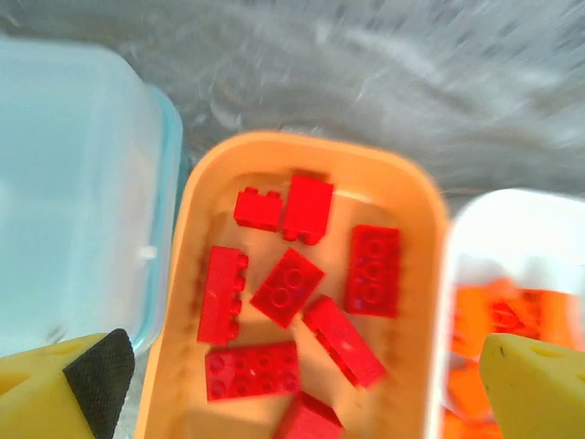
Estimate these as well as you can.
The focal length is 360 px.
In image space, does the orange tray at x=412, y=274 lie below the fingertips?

No.

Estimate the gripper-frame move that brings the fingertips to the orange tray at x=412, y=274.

7.6 centimetres right; 6.7 centimetres down; 13.6 centimetres forward.

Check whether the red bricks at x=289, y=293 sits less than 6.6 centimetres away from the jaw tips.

No.

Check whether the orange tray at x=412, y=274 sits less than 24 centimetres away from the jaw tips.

Yes.

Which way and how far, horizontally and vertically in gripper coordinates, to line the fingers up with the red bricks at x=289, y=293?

0.8 centimetres left; 7.9 centimetres down.

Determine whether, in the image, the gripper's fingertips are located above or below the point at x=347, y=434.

Above.

